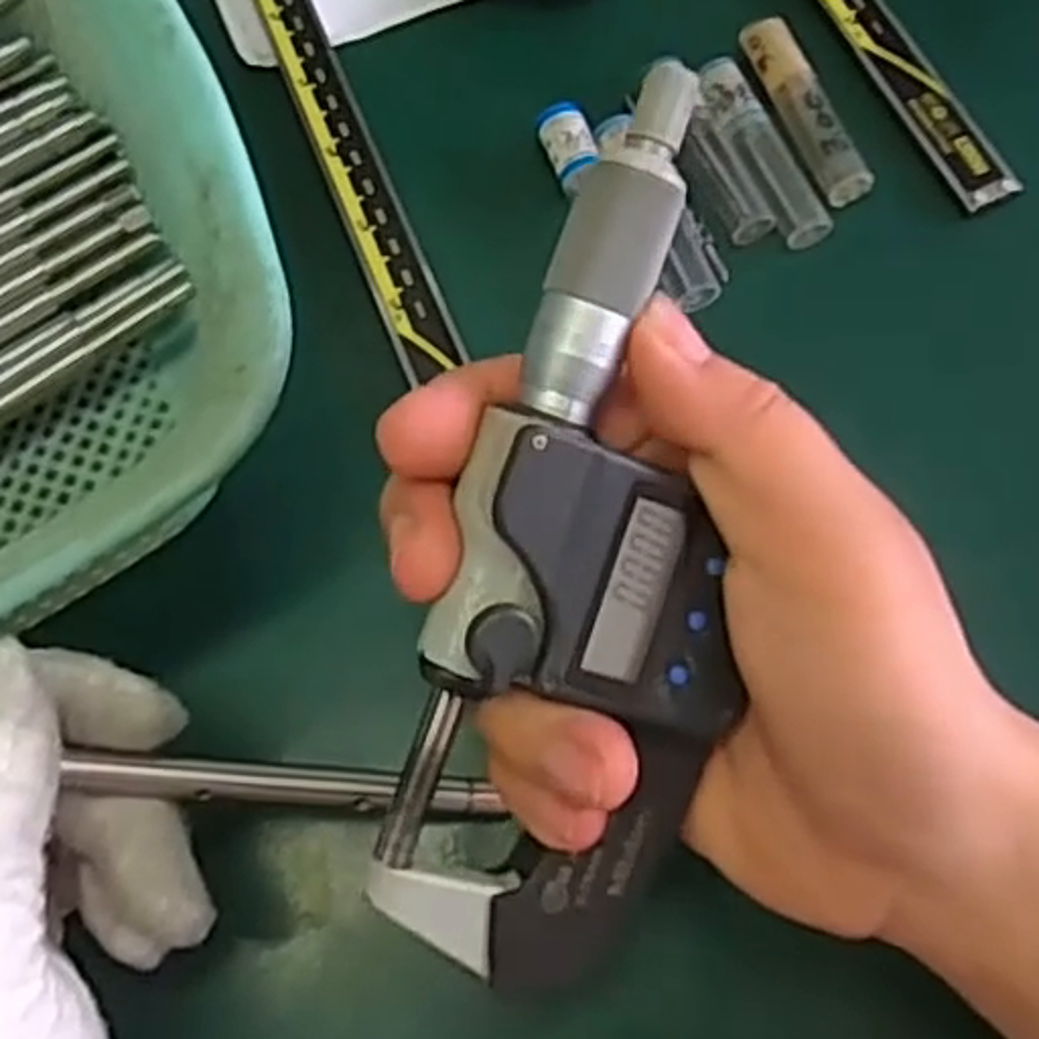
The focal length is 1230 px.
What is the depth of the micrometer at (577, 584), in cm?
20.7
